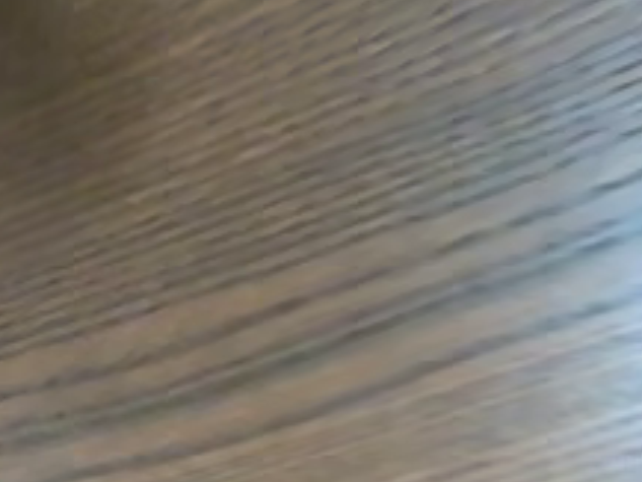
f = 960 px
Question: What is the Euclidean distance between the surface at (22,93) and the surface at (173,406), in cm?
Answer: About 6.2 centimetres apart.

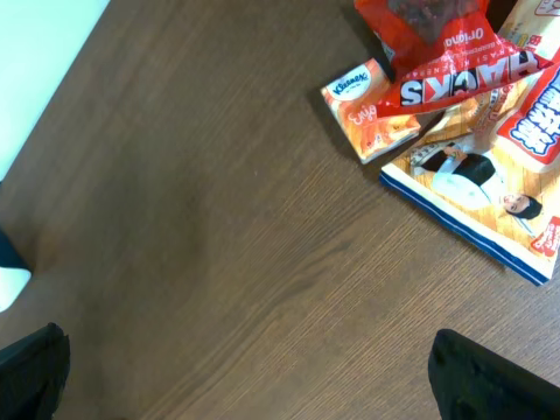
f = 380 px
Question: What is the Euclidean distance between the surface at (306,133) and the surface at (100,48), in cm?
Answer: About 30.3 centimetres apart.

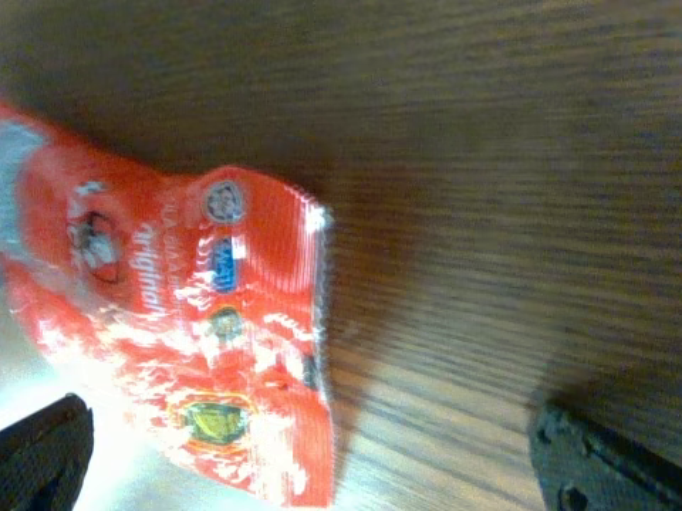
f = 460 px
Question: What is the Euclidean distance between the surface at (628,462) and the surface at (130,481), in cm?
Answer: About 26.7 centimetres apart.

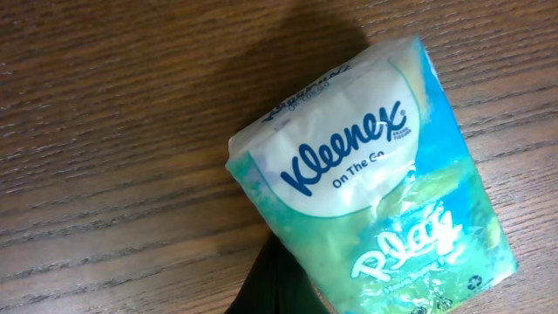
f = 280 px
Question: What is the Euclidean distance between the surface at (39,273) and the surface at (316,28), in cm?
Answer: About 11.5 centimetres apart.

